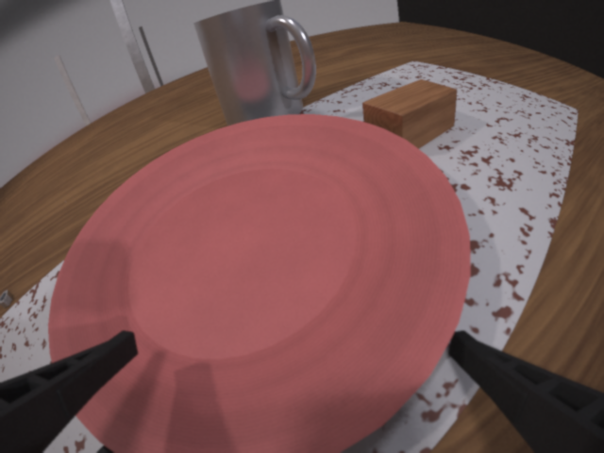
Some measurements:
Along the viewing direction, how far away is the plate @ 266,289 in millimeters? The depth of the plate @ 266,289 is 117 mm.
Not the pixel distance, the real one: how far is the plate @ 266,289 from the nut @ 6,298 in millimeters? distance from the plate @ 266,289 to the nut @ 6,298 is roughly 228 mm
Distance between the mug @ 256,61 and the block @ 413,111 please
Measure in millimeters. The segment joining the mug @ 256,61 and the block @ 413,111 has a length of 124 mm.
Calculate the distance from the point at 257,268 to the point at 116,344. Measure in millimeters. Measured point to point, the point at 257,268 and the point at 116,344 are 68 mm apart.
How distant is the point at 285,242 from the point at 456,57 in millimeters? The distance separating the point at 456,57 and the point at 285,242 is roughly 407 mm.
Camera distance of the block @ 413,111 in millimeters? Relative to the camera, the block @ 413,111 sits at a depth of 153 mm.
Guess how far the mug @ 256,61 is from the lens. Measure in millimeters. From the viewpoint of this photo, the mug @ 256,61 is 196 mm away.
